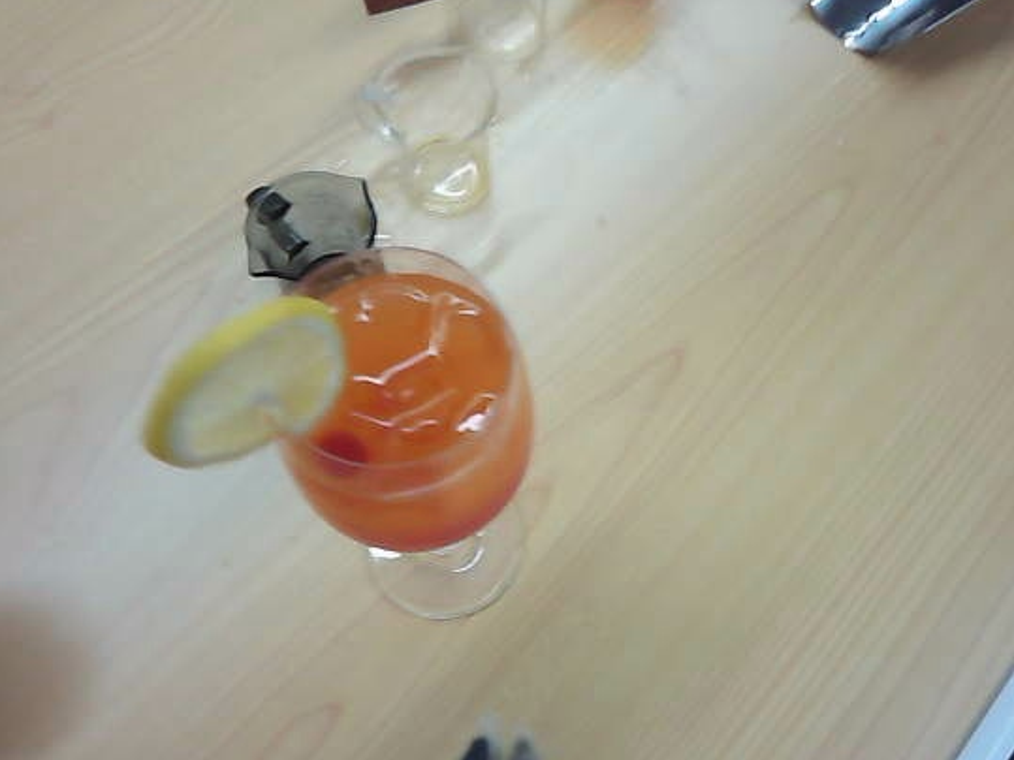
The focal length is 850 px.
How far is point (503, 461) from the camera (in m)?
0.246
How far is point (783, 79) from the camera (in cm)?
52.4
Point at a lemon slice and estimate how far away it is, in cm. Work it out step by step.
Pixel: (260, 379)
Opposite edges: (147, 418), (343, 345)
Size in the image = sqrt((343 - 147)**2 + (418 - 345)**2) = 209 px
Real size ~ 5.0 cm
Distance = focal length * real size / size in the image = 850 * 5.0 / 209 = 20.3 cm
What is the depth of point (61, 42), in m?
0.495
